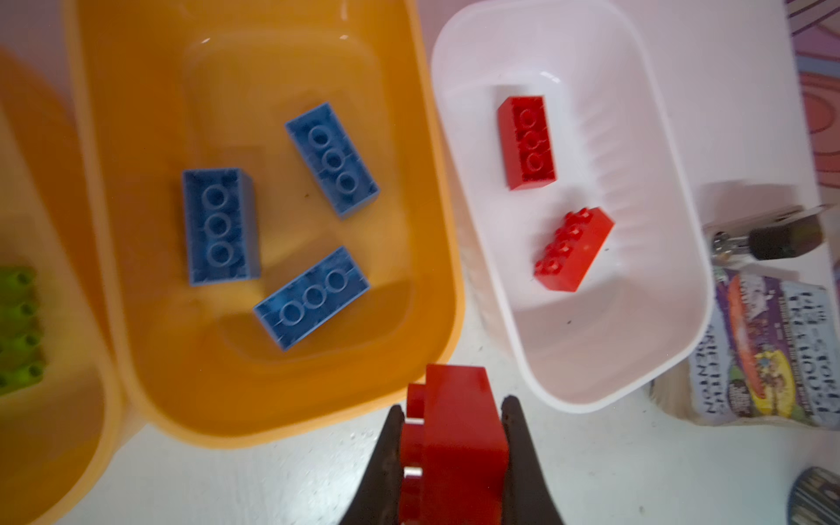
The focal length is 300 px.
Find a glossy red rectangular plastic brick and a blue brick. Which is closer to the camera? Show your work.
Glossy red rectangular plastic brick: pixel (523, 124), depth ≈ 22.7 cm
Blue brick: pixel (316, 132), depth ≈ 19.1 cm
Compare the depths: 19.1 < 22.7
Answer: blue brick
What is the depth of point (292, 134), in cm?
18.3
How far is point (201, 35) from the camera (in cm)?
18.8
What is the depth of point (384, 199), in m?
0.219
